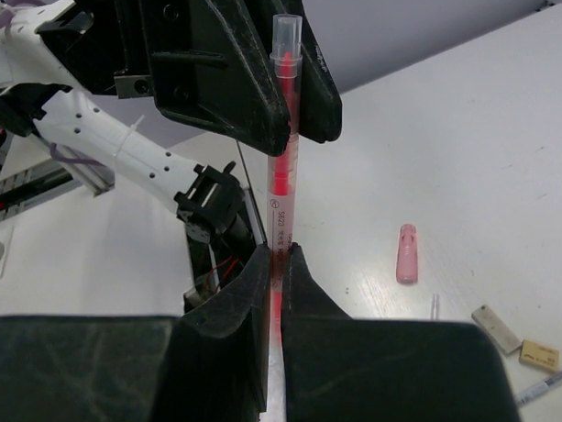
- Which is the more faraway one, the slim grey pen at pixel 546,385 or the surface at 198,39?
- the slim grey pen at pixel 546,385
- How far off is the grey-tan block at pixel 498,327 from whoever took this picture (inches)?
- roughly 15.4 inches
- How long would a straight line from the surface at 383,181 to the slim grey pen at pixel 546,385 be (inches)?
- roughly 12.9 inches
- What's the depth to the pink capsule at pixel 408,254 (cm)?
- roughly 47.2 centimeters
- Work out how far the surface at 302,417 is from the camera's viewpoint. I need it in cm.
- roughly 2.9 centimeters
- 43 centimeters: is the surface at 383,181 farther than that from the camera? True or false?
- true
